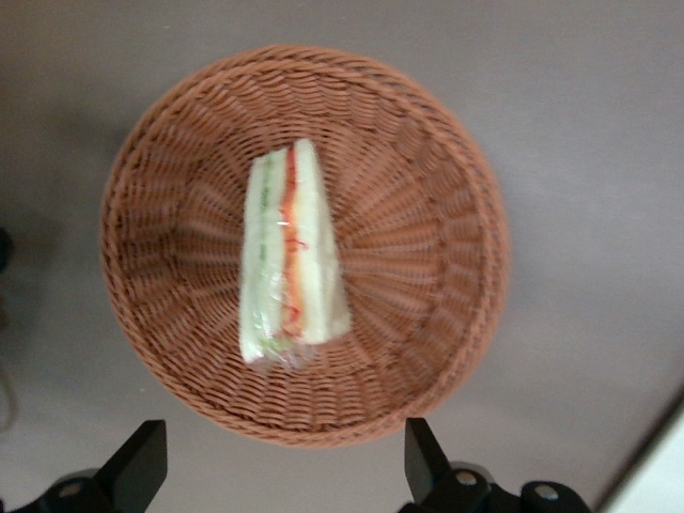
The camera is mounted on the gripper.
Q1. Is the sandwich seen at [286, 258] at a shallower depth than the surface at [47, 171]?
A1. Yes.

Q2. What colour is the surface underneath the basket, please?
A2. Grey

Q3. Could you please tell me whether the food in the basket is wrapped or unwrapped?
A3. Wrapped in clear plastic

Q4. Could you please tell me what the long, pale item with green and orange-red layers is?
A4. A sandwich

